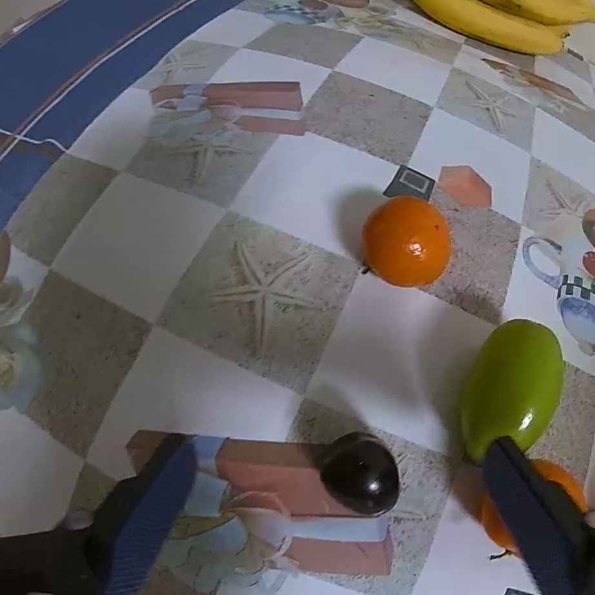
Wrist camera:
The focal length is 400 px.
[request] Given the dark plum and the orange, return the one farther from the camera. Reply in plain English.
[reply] The orange lies farther out.
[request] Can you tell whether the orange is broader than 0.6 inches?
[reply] Yes
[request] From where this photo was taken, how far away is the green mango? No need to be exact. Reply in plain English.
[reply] Approximately 5 inches.
